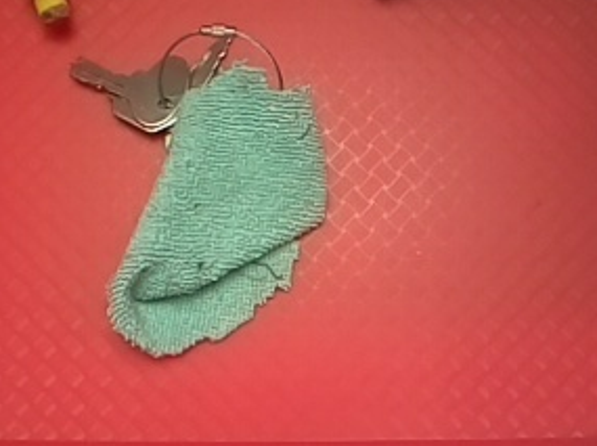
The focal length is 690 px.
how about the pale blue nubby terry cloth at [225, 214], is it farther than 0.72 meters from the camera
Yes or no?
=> no
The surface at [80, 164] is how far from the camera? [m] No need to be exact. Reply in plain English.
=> About 0.30 meters from the camera.
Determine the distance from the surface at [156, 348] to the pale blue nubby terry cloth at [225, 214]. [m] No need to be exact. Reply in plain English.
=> The distance is about 0.06 meters.
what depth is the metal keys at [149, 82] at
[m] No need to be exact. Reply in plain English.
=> 0.31 meters.
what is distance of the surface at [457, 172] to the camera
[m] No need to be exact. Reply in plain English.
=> Roughly 0.31 meters from the viewpoint.
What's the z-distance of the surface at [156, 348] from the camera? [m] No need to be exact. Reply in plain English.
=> It's roughly 0.29 meters from the lens.
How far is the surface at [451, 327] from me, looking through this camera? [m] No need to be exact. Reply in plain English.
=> Depth: 0.30 meters.
